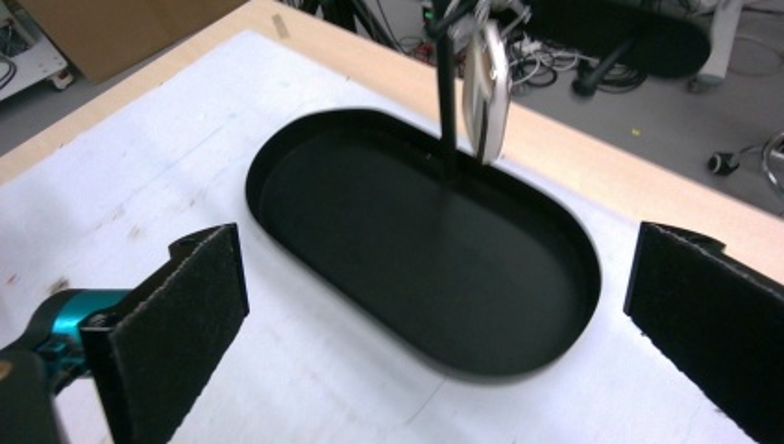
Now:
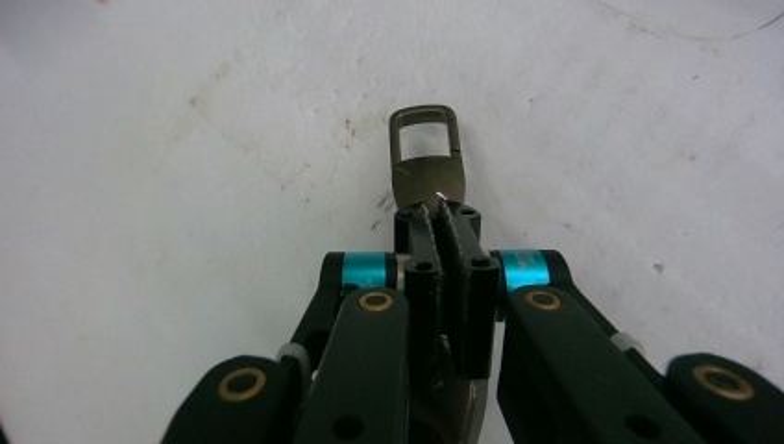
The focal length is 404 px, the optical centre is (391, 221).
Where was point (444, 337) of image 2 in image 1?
out of view
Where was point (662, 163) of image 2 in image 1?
out of view
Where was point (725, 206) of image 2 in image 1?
out of view
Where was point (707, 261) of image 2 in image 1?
out of view
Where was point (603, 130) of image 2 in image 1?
out of view
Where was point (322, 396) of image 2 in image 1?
on the gripper
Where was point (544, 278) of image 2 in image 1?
on the gripper
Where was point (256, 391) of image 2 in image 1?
on the gripper
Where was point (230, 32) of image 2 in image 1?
hidden
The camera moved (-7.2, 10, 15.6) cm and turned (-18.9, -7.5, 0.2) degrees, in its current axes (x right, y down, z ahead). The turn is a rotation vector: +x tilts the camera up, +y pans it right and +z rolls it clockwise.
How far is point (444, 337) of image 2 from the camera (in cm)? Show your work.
Match in image 1: out of view, so can't triangulate
Depth by eye ≈ 8.8 cm
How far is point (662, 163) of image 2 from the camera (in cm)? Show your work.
Match in image 1: out of view, so can't triangulate
Depth by eye ≈ 12.1 cm
